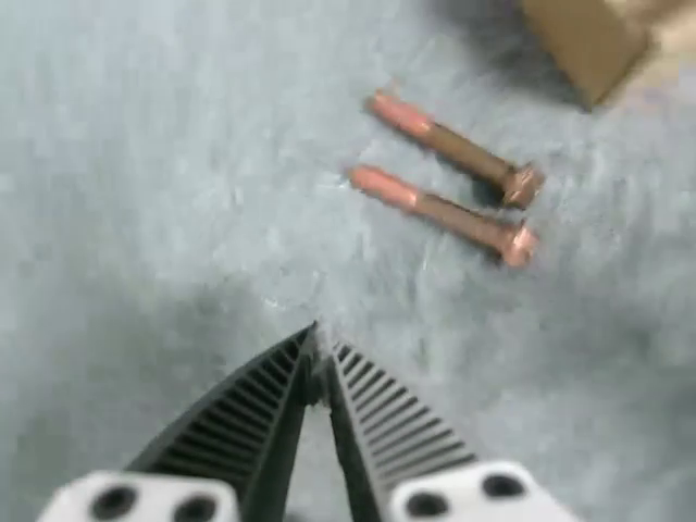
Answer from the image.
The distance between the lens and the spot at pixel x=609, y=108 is 18.0 cm.
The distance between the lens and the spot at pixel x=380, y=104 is 19.6 cm.
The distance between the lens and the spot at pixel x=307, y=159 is 20.4 cm.
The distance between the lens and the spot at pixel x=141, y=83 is 22.4 cm.
